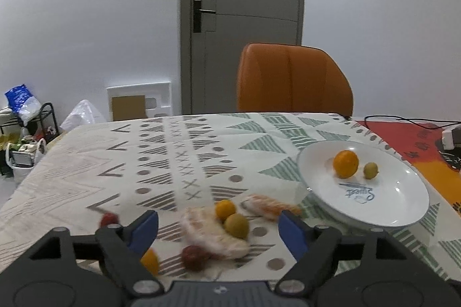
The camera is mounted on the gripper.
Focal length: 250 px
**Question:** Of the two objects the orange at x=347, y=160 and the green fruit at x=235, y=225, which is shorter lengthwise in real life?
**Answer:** green fruit

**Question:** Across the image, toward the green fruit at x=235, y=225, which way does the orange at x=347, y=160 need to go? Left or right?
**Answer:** left

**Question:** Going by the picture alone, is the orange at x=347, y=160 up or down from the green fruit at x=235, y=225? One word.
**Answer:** up

